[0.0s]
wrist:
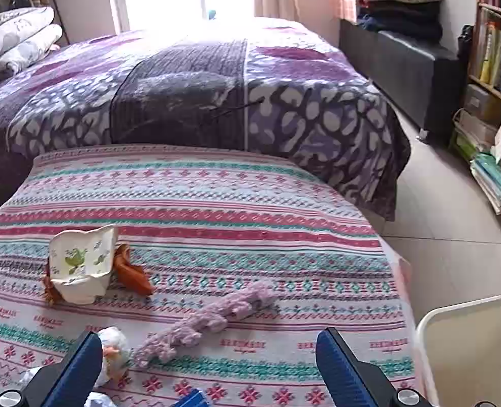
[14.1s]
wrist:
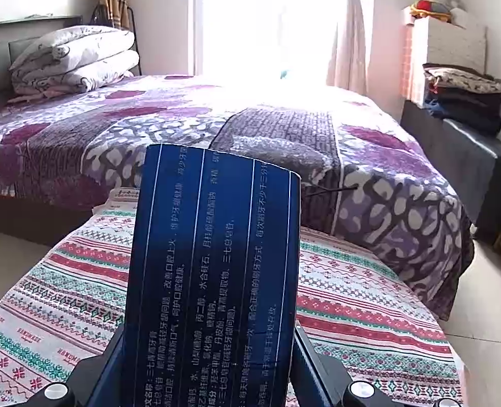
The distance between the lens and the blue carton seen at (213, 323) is 9.4 cm.
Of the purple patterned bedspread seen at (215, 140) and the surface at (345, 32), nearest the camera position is the purple patterned bedspread seen at (215, 140).
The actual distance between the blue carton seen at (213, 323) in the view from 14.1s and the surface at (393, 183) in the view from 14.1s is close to 54.5 cm.
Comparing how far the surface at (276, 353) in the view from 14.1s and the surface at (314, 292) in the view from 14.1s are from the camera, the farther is the surface at (314, 292) in the view from 14.1s.
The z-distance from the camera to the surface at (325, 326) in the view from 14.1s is 34.5 cm.
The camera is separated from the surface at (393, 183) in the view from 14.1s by 55.2 cm.
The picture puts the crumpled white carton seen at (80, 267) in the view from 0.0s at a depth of 30.0 cm.
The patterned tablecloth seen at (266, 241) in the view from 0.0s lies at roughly 36.1 cm from the camera.
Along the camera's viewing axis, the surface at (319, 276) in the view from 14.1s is 42.1 cm out.
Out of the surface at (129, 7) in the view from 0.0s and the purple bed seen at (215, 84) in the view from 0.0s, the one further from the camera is the surface at (129, 7) in the view from 0.0s.
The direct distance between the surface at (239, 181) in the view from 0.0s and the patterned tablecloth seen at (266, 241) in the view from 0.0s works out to 12.6 cm.
